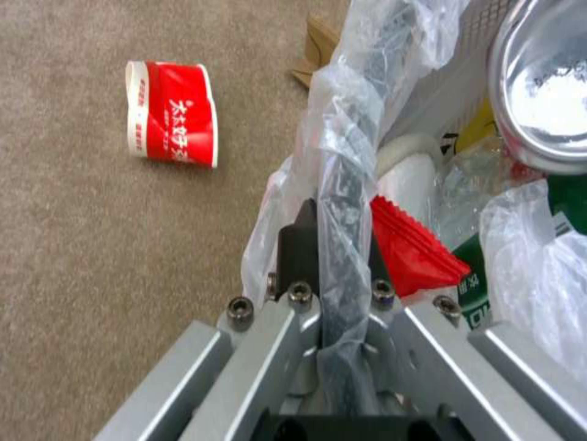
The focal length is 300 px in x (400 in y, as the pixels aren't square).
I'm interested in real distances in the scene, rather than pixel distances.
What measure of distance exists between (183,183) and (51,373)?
210mm

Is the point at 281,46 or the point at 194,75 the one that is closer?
the point at 194,75

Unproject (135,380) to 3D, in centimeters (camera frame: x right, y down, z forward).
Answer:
(-16.6, 12.4, 31.2)

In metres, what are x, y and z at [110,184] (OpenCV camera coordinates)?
(-0.237, -0.038, 0.386)

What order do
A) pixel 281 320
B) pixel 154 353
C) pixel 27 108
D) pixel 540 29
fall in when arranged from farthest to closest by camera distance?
pixel 27 108, pixel 154 353, pixel 540 29, pixel 281 320

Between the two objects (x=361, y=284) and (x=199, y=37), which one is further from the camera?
(x=199, y=37)

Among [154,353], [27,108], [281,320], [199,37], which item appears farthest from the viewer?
[199,37]

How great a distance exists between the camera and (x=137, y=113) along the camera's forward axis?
0.34 meters

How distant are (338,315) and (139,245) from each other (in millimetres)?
335

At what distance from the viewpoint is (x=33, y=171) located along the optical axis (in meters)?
0.38

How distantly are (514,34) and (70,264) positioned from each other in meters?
0.42

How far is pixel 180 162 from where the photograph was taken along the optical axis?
413 mm

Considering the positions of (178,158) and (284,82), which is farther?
(284,82)

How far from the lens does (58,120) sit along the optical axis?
407 mm

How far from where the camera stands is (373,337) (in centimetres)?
9.5

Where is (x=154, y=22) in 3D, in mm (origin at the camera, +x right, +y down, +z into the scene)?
(-235, -255, 503)

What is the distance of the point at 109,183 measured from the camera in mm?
386

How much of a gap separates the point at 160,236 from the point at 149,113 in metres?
0.11

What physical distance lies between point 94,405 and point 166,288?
0.11 m

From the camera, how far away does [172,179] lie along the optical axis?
403 mm

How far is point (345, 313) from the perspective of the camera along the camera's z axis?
95 millimetres

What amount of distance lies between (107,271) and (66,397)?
4.02 inches

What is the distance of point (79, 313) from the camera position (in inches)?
12.86
